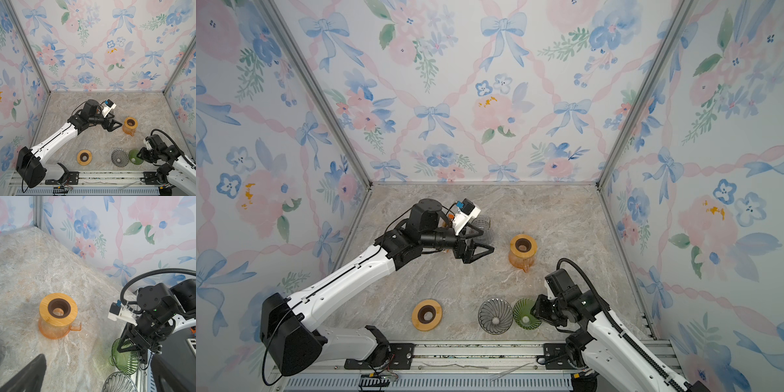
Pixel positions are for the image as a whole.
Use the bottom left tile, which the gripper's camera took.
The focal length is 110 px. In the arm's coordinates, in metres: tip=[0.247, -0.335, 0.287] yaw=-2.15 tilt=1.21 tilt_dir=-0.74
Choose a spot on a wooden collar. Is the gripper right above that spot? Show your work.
Wooden collar: at (57, 318)
Where the gripper would land: (57, 385)
Offset right in the image ≈ -0.042 m
Offset up in the image ≈ 0.124 m
Image right, in the arm's axes = (cos(yaw), sin(yaw)) = (cos(-2.15), sin(-2.15)) = (-0.547, -0.837)
Image up, in the arm's axes = (-sin(yaw), cos(yaw)) = (0.837, -0.547)
Move = offset right × image right + offset up × image up = -0.042 × (-0.547, -0.837) + 0.124 × (0.837, -0.547) = (0.127, -0.033) m
New position = tip + move = (0.247, -0.335) + (0.127, -0.033) = (0.374, -0.368) m
Length of the move = √(0.127² + (-0.033)²) = 0.131 m
Lined up (within 0.02 m)? 0.131 ≥ 0.02, so no
